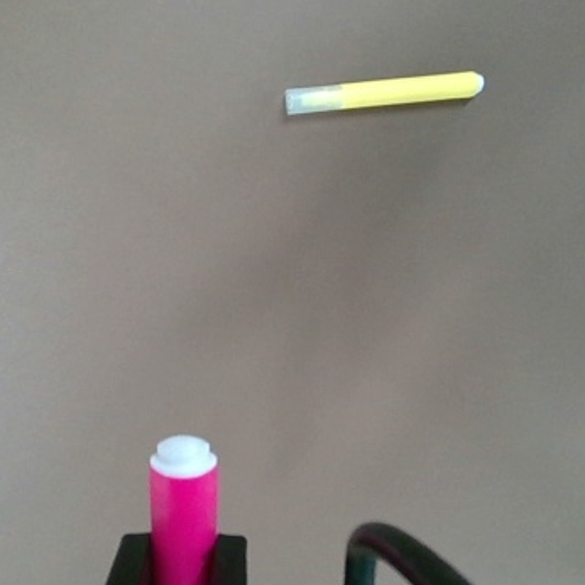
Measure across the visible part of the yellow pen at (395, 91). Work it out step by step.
Physical size ≈ 13.3 cm
Edges: (287, 101), (484, 83)
Size in the image = sqrt((484 - 287)^2 + (101 - 83)^2) = 198 px
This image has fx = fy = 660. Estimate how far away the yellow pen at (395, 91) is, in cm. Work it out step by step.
Depth = focal length * physical size / size in the image = 660 * 13.3 / 198 = 44.3 cm
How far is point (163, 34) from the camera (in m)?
0.401
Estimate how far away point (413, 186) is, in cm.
44.4
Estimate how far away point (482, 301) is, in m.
0.467
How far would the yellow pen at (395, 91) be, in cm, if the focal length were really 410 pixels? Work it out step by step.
Depth = focal length * physical size / size in the image = 410 * 13.3 / 198 = 27.5 cm
